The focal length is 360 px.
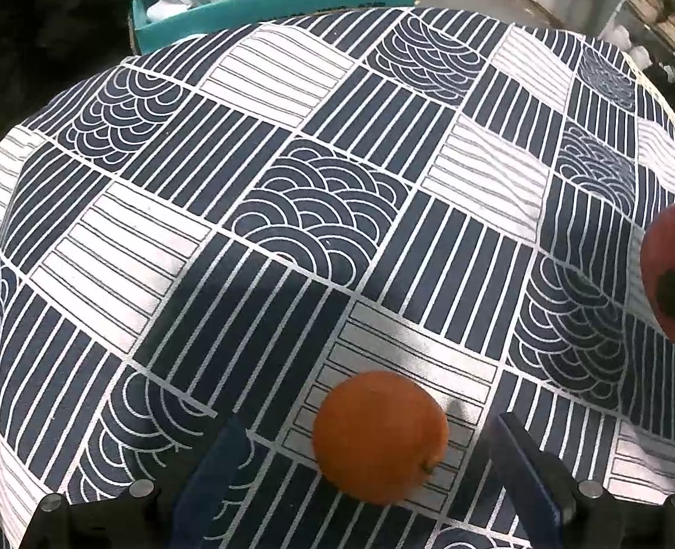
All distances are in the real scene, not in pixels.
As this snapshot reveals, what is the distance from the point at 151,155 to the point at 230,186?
0.181 feet

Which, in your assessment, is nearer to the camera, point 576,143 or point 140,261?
point 140,261

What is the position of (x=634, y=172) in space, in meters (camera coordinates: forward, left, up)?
(0.202, -0.231, 0.091)

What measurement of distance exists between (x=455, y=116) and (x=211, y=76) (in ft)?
0.510

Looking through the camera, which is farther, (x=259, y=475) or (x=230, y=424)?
(x=259, y=475)

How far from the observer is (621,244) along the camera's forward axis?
0.590ft

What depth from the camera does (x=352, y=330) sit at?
0.151m

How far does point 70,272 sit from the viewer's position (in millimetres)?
137

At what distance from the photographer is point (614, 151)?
0.213 metres

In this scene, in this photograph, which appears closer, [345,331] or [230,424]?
[230,424]

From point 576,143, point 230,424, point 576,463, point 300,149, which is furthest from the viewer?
point 576,143

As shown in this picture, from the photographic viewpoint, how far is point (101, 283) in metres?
0.141

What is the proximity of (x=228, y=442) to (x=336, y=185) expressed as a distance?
0.131 m

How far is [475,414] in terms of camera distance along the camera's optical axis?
0.135 metres

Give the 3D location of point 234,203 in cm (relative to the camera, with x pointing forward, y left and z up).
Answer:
(17.0, 5.1, 3.6)

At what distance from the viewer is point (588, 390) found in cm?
13.7

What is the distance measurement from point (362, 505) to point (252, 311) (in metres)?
0.092

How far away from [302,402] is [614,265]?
200 mm

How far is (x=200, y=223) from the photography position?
0.534 ft

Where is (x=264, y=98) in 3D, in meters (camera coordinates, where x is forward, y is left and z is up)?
(0.195, 0.045, 0.107)

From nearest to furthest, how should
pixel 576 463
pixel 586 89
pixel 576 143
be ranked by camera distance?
pixel 576 463 → pixel 576 143 → pixel 586 89

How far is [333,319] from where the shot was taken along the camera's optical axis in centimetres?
15.2

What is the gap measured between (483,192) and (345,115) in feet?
0.300
